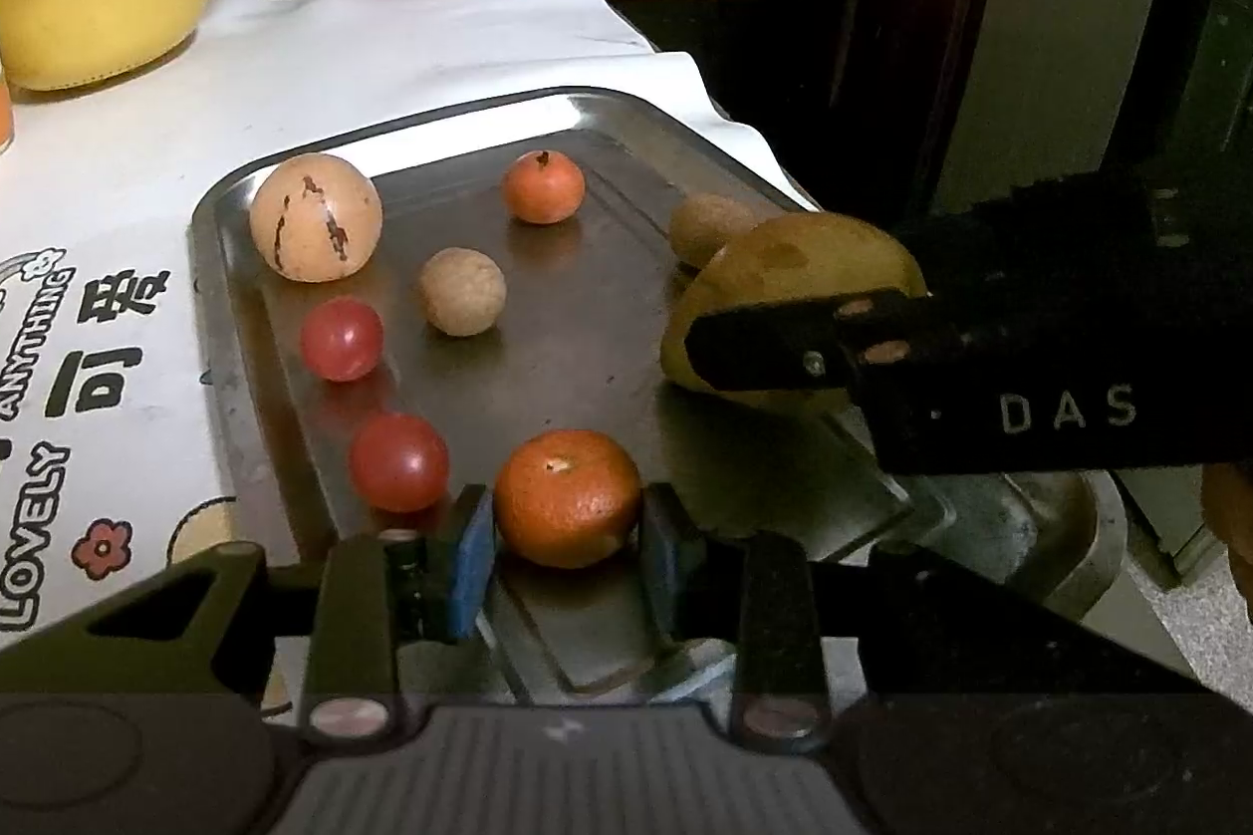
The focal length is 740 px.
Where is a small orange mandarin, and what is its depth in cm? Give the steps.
Pixel: (566, 497)
Opposite edges: (566, 570), (571, 430)
Span in pixels = sqrt((571 - 566)**2 + (570 - 430)**2) = 140 px
True span ~ 3.1 cm
Distance = focal length * true span / span in pixels = 740 * 3.1 / 140 = 16.4 cm
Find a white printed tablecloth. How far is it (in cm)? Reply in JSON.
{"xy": [359, 72], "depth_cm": 41.4}
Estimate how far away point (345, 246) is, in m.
0.233
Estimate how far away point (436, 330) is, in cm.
22.9
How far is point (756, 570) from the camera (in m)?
0.091
